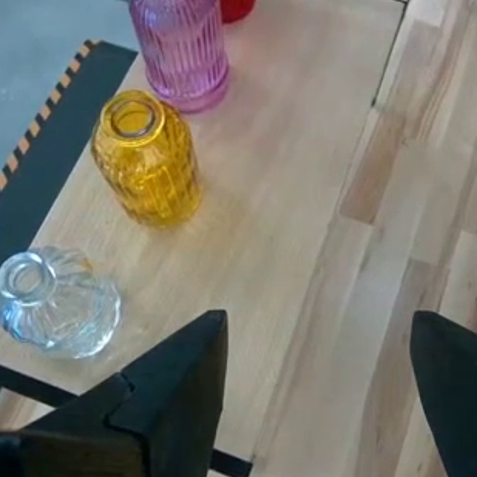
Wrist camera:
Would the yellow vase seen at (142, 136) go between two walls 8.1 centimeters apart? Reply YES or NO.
YES.
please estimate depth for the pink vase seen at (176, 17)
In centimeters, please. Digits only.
32.7
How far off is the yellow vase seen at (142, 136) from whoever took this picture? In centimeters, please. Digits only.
28.7
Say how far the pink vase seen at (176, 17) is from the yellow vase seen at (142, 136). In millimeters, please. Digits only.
96
